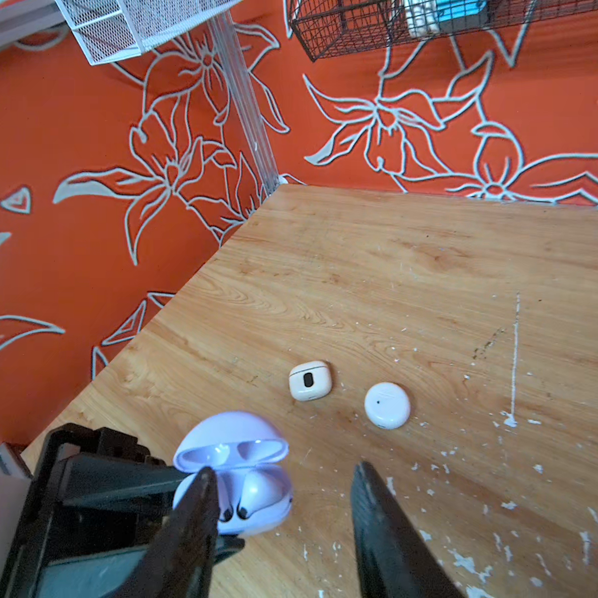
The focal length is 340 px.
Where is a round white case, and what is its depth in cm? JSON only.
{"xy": [387, 405], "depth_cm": 37.0}
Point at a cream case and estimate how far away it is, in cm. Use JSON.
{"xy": [310, 380], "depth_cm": 41.8}
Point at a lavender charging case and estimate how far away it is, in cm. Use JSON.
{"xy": [264, 517], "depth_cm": 13.3}
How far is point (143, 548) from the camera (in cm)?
13.6
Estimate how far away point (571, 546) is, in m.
0.271
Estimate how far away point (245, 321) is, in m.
0.554
